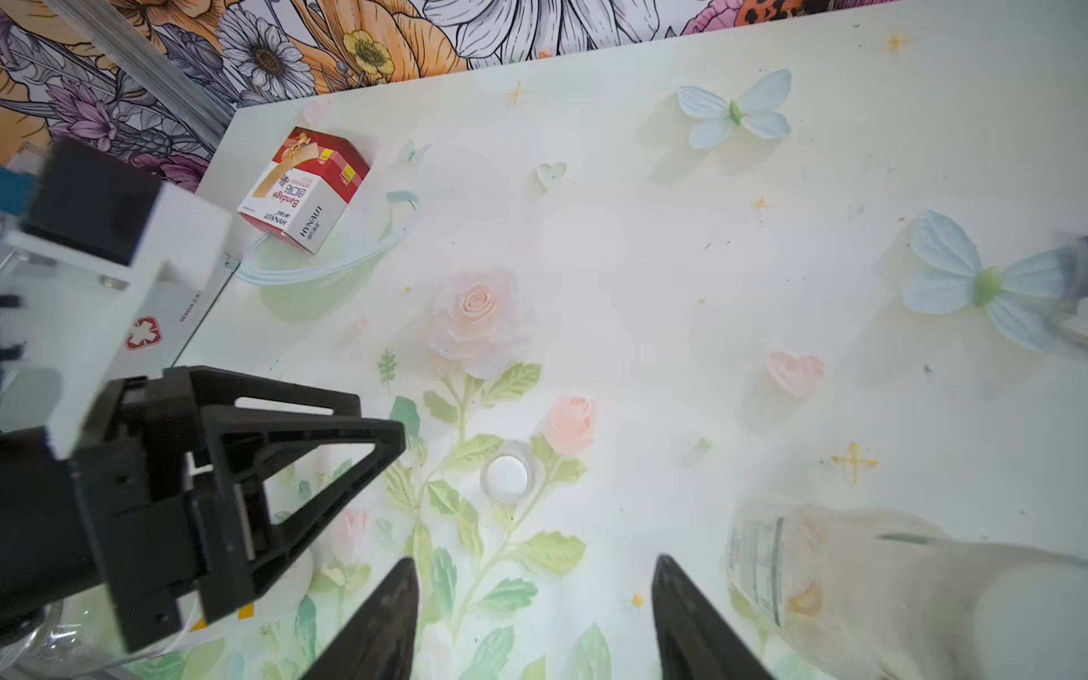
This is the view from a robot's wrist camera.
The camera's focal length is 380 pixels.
(1) I need the width of the red-and-white bandage box at (311,178). Use inches. Digits only.
Solution: 4.3
(2) how far away is the red-and-white bandage box at (311,178) from the camera in this shot
Use inches. Digits only.
Solution: 17.9
(3) I need the actual distance from the red-and-white bandage box at (311,178) to the bottle at (889,600), not the on-screen one. Use inches. Digits only.
Solution: 22.4
